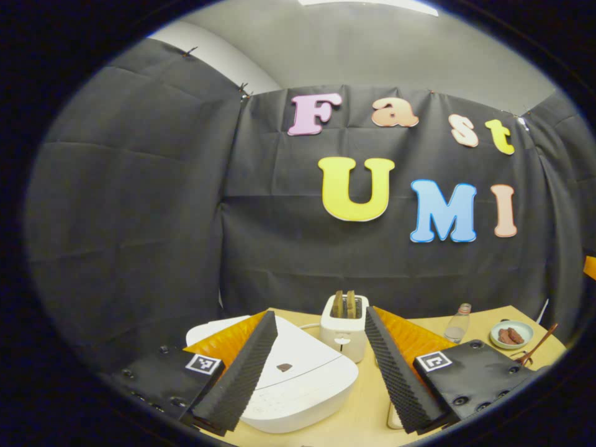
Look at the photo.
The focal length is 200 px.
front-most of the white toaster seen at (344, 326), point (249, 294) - The white toaster seen at (344, 326)
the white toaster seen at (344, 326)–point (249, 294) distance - 65.2 cm
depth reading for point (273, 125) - 97.9 cm
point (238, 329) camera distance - 11.2 cm
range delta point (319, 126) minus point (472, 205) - 25.0 cm
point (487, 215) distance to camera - 61.9 cm
